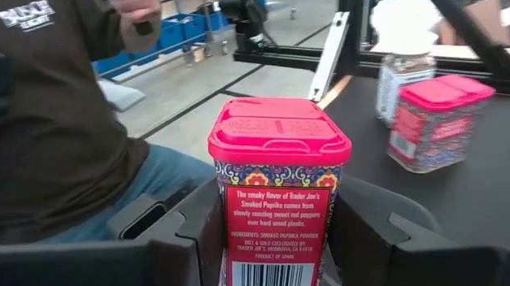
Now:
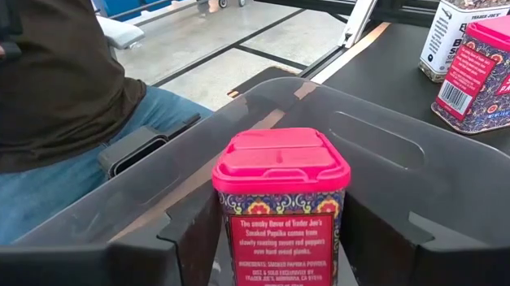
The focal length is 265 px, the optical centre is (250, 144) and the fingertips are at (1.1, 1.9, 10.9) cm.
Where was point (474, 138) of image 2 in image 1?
[425, 176]
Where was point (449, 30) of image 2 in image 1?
[392, 88]
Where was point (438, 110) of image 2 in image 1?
[392, 155]
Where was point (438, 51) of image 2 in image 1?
[389, 104]
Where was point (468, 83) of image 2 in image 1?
[409, 134]
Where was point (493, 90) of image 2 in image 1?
[429, 139]
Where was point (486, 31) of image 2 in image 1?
[414, 95]
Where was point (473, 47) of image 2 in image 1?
[407, 107]
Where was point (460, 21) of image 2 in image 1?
[398, 82]
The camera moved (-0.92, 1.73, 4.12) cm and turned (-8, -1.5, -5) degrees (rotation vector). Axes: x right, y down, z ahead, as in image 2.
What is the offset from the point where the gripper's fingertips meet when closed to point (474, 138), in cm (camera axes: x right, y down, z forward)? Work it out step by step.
In image 1: (425, 176)
Lens distortion: small
Without the rotation = (425, 176) rotated by (8, 1.5, 5) degrees = (431, 155)
Disparity in x = 431 - 474 = -43 px
Pixels from centre = 431 - 250 = 181 px
Depth = (focal length * move right - pixels from centre * move ahead) / disparity = (265 * (-0.92) - 181 * 4.12) / (-43) = (-243.8 - 745.72) / (-43) = -989.52 / (-43) = 23.0 cm
Right of the camera ~ 19.7 cm
Down from the camera ~ -0.5 cm
From the fingertips = (right, down, depth) - fingertips = (19.7, -0.5, 23.0) - (1.1, 1.9, 10.9) = (18.6, -2.4, 12.1) cm
Between the fingers? no
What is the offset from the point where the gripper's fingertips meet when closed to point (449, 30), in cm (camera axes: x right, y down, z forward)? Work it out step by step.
In image 1: (392, 88)
Lens distortion: small
Without the rotation = (392, 88) rotated by (8, 1.5, 5) degrees = (413, 61)
Disparity in x = 413 - 449 = -36 px
Pixels from centre = 413 - 250 = 163 px
Depth = (focal length * move right - pixels from centre * move ahead) / disparity = (265 * (-0.92) - 163 * 4.12) / (-36) = (-243.8 - 671.56) / (-36) = -915.36 / (-36) = 25.4 cm
Right of the camera ~ 19.3 cm
Down from the camera ~ -11.1 cm
From the fingertips = (right, down, depth) - fingertips = (19.3, -11.1, 25.4) - (1.1, 1.9, 10.9) = (18.2, -13.0, 14.5) cm
Between the fingers? no
